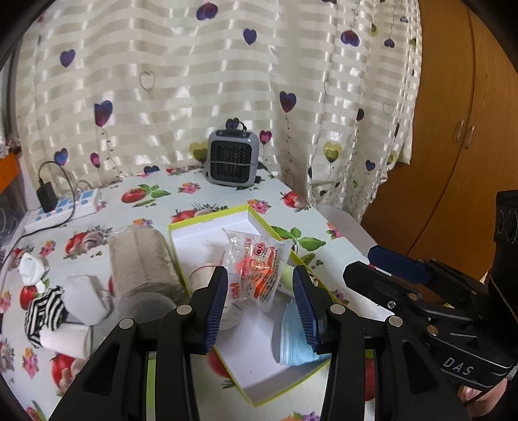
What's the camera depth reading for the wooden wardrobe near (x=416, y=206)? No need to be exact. 696 millimetres.
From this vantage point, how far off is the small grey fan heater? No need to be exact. 423 millimetres.
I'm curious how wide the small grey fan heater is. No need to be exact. 116 millimetres.
